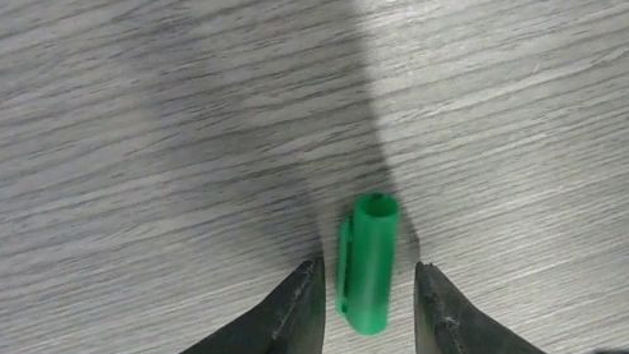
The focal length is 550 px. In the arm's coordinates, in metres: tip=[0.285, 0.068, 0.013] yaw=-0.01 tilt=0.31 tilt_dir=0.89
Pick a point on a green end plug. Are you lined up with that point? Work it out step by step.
Green end plug: pixel (366, 233)
Going straight down, the gripper lands at: (366, 271)
Gap right in the image ≈ 0.000 m
Gap up in the image ≈ 0.017 m
Image right, in the arm's axes = (cos(yaw), sin(yaw)) = (cos(-0.01), sin(-0.01)) = (1.000, -0.010)
Image up, in the arm's axes = (-sin(yaw), cos(yaw)) = (0.010, 1.000)
Move = gap right × image right + gap up × image up = 0.000 × (1.000, -0.010) + 0.017 × (0.010, 1.000) = (0.000, 0.017) m
Goal = tip + move = (0.285, 0.068) + (0.000, 0.017) = (0.285, 0.085) m
Length of the move = √(0.000² + 0.017²) = 0.017 m
Lined up (within 0.02 m)? 0.017 < 0.02, so yes
